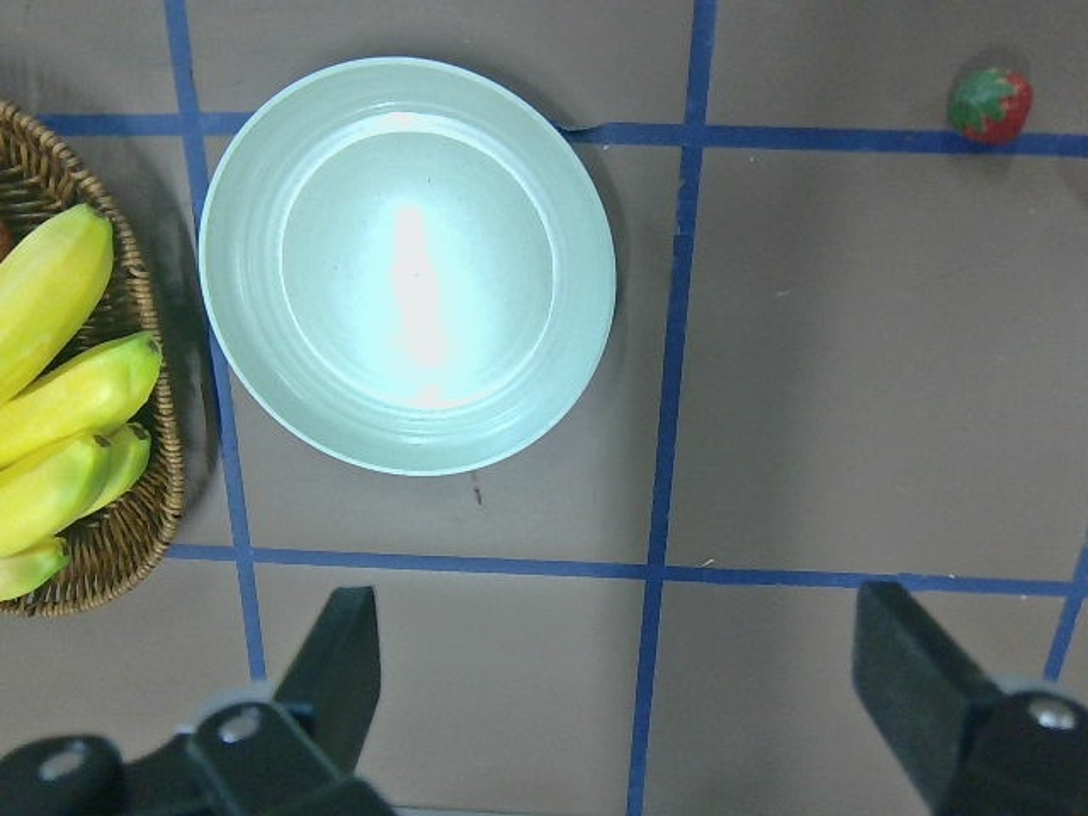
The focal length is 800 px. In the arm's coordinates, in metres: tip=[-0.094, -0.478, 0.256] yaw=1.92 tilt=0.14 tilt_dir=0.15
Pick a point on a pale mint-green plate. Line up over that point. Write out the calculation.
Pale mint-green plate: pixel (410, 259)
Where the gripper would land: (604, 323)
Error right in the image ~ -0.094 m
Error up in the image ~ 0.030 m
Image right, in the arm's axes = (cos(yaw), sin(yaw)) = (cos(1.92), sin(1.92)) = (-0.342, 0.940)
Image up, in the arm's axes = (-sin(yaw), cos(yaw)) = (-0.940, -0.342)
Move = error right * image right + error up * image up = -0.094 * (-0.342, 0.940) + 0.030 * (-0.940, -0.342) = (0.004, -0.099) m
Goal = tip + move = (-0.094, -0.478) + (0.004, -0.099) = (-0.090, -0.577) m
Distance to move = sqrt(0.004**2 + (-0.099)**2) = 0.099 m
Lined up before the move (within 0.02 m)? 0.099 >= 0.02, so no
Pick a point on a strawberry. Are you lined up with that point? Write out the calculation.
Strawberry: pixel (991, 101)
Where the gripper would land: (604, 323)
Error right in the image ~ 0.163 m
Error up in the image ~ 0.096 m
Image right, in the arm's axes = (cos(yaw), sin(yaw)) = (cos(1.92), sin(1.92)) = (-0.342, 0.940)
Image up, in the arm's axes = (-sin(yaw), cos(yaw)) = (-0.940, -0.342)
Move = error right * image right + error up * image up = 0.163 * (-0.342, 0.940) + 0.096 * (-0.940, -0.342) = (-0.146, 0.120) m
Goal = tip + move = (-0.094, -0.478) + (-0.146, 0.120) = (-0.240, -0.358) m
Distance to move = sqrt((-0.146)**2 + 0.120**2) = 0.189 m
Lined up (within 0.02 m)? 0.189 >= 0.02, so no
